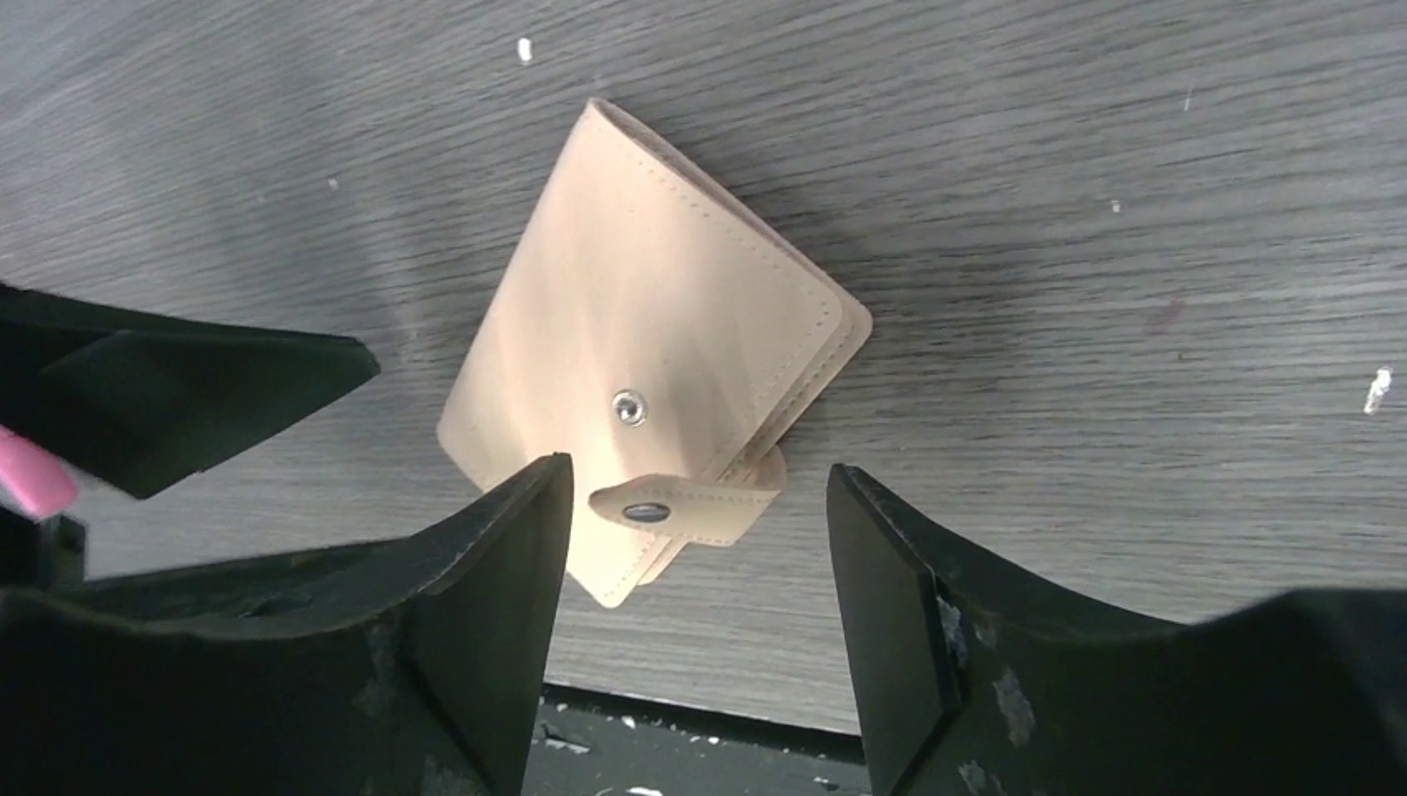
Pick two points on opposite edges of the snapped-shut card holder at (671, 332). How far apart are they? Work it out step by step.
Real size ≈ 8.4 cm
Edge pixels: (506, 269), (778, 491)
Size in pixels = √((778 − 506)² + (491 − 269)²) = 351 px
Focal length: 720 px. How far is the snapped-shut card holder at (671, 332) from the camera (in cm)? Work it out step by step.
Depth = focal length × real size ÷ size in pixels = 720 × 8.4 ÷ 351 = 17.2 cm
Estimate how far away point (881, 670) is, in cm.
10.4
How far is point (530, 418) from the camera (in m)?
0.18
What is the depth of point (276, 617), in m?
0.07
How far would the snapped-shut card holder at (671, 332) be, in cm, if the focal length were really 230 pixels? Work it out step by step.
Depth = focal length × real size ÷ size in pixels = 230 × 8.4 ÷ 351 = 5.5 cm
